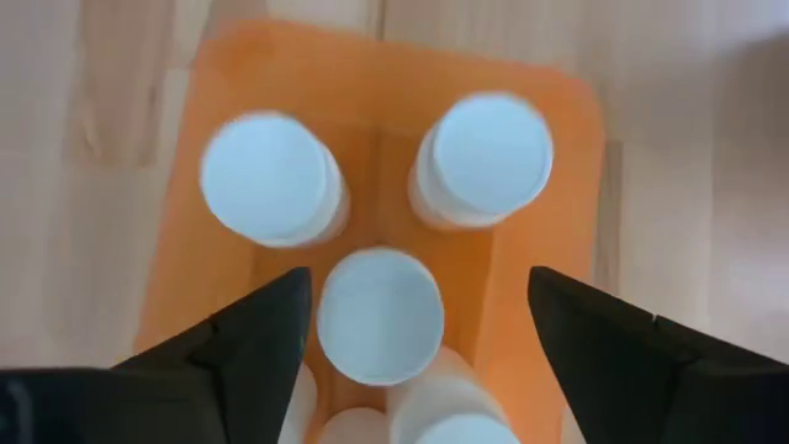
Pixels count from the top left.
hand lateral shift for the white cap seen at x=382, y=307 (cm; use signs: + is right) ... -1.3
